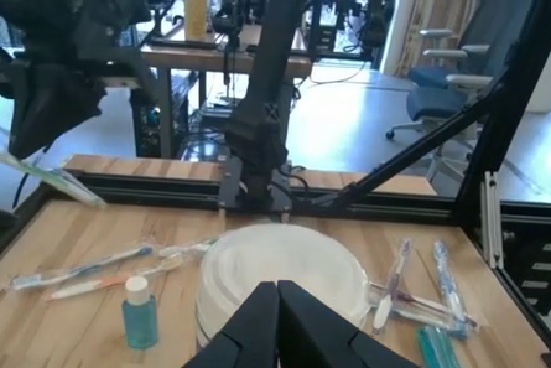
Query: Would turning the camera left reduce the error in centring the small teal bottle seen at [139, 309]?
Result: Yes
Query: Moving the small teal bottle seen at [139, 309] away from the photo's centre by pushing: which side is the pusher on, left or right?
Result: Right
